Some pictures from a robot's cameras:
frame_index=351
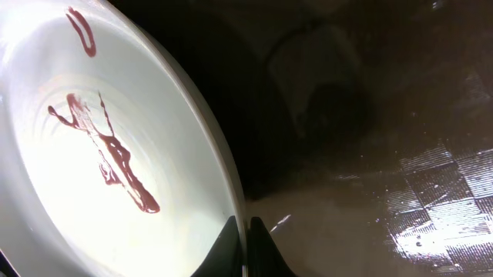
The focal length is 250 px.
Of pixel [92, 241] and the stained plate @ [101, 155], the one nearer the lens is the stained plate @ [101, 155].
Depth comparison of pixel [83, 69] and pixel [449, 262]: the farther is pixel [83, 69].
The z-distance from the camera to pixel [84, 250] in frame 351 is 155 millimeters.
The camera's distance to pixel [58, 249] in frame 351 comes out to 159 millimeters.
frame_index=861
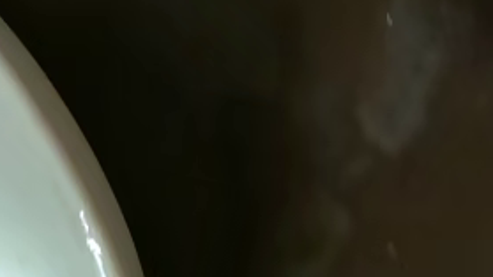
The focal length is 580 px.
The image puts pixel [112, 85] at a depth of 86 millimeters.
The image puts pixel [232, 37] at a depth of 81 millimeters.
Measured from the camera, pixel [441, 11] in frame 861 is 76 millimeters away.
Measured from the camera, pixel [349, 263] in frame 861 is 89 millimeters away.
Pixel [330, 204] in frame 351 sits 94 millimeters from the camera.
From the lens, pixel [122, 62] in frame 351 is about 102 millimeters away.
